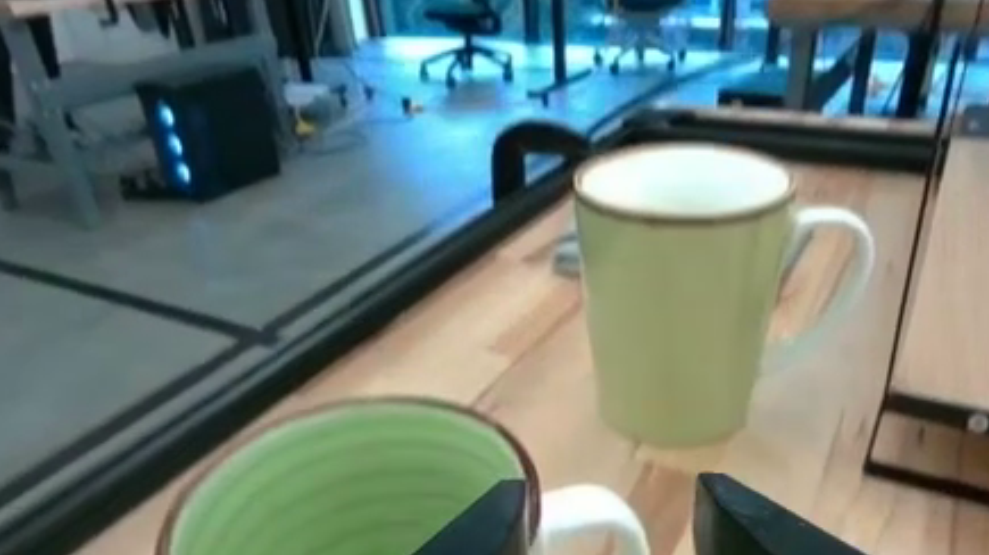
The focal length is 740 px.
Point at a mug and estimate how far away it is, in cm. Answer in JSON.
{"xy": [696, 233], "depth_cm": 28.7}
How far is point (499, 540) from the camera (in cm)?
8.2
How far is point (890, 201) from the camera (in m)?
0.613
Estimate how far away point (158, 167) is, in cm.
343.9
